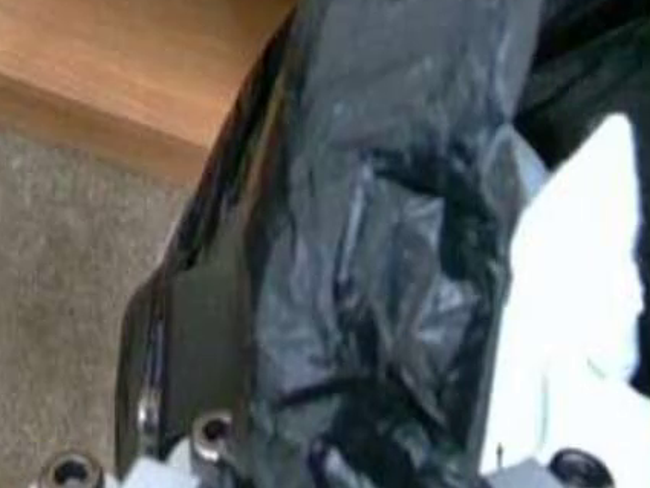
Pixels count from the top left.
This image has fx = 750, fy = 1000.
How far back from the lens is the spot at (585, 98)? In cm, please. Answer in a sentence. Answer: Looking through the camera, the spot at (585, 98) is about 22.5 cm away.
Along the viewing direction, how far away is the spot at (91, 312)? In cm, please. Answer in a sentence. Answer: The spot at (91, 312) has a depth from the camera of 55.8 cm.
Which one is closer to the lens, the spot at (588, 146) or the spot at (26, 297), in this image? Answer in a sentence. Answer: Comparing the spot at (588, 146) with the spot at (26, 297), the nearer to the camera is the spot at (588, 146).
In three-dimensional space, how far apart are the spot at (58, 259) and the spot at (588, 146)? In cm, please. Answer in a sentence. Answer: The 3D distance between the spot at (58, 259) and the spot at (588, 146) comes to 44.2 cm.
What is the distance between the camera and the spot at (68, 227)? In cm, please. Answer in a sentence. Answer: The distance between the camera and the spot at (68, 227) comes out to 57.2 cm.
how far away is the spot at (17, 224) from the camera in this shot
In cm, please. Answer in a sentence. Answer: From the viewpoint of this photo, the spot at (17, 224) is 55.3 cm away.
